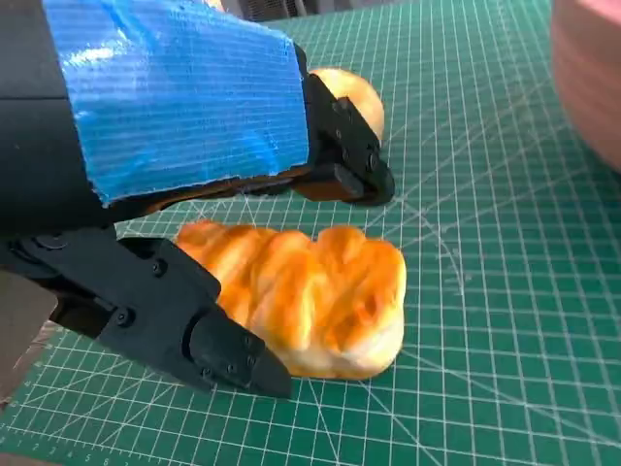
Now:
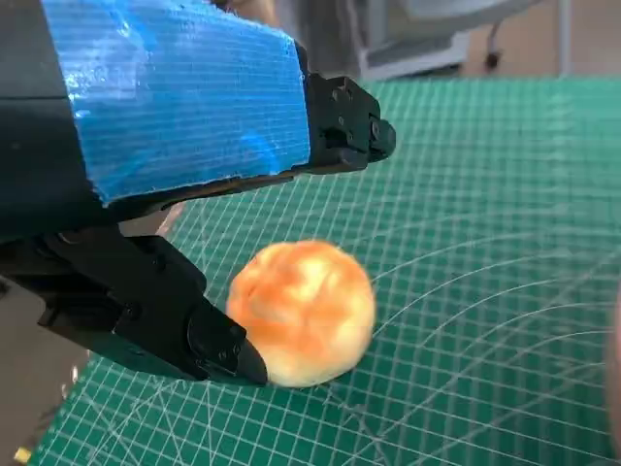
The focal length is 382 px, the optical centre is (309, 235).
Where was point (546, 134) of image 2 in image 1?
[490, 19]
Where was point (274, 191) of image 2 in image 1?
hidden
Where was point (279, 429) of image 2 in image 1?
[315, 211]
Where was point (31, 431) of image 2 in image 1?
hidden
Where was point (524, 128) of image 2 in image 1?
[472, 19]
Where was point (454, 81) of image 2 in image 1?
[411, 2]
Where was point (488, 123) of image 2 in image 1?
[444, 20]
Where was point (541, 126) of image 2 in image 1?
[485, 16]
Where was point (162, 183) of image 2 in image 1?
on the gripper
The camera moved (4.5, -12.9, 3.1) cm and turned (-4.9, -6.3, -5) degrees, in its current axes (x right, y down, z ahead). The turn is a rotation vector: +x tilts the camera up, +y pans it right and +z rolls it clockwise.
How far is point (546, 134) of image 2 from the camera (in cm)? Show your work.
Match in image 1: (490, 19)
Lens distortion: small
Without the rotation = (490, 19) rotated by (4.9, 6.3, 5) degrees = (579, -22)
Parallax in y = -22 − 134 = -156 px
Pixels from centre = -22 − 235 = -257 px
Depth = (focal length × move down − pixels from centre × move ahead) / parallax = (382 × (-12.9) − (-257) × 3.1) / (-156) = (-4927.8 − (-796.7)) / (-156) = -4131.1 / (-156) = 26.5 cm
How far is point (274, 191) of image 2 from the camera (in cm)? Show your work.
Match in image 1: hidden, so can't triangulate
Depth ≈ 28.9 cm
